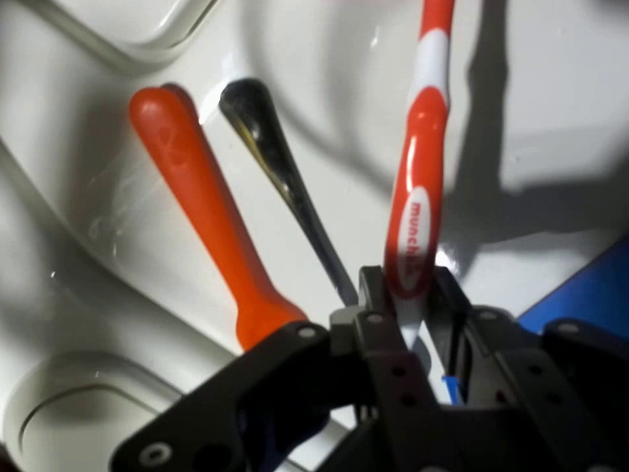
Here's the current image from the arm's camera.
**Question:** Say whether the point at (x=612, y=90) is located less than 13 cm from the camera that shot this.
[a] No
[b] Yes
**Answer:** [a]

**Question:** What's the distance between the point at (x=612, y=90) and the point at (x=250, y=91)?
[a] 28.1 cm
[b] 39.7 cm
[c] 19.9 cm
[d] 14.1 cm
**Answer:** [d]

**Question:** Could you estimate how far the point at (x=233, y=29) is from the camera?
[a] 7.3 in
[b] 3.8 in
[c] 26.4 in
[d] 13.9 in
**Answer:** [a]

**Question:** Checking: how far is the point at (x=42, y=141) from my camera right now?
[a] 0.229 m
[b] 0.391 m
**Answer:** [a]

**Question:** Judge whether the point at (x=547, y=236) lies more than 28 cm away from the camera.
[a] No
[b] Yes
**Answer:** [a]

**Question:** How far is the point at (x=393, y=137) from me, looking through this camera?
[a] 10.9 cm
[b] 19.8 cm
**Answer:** [b]

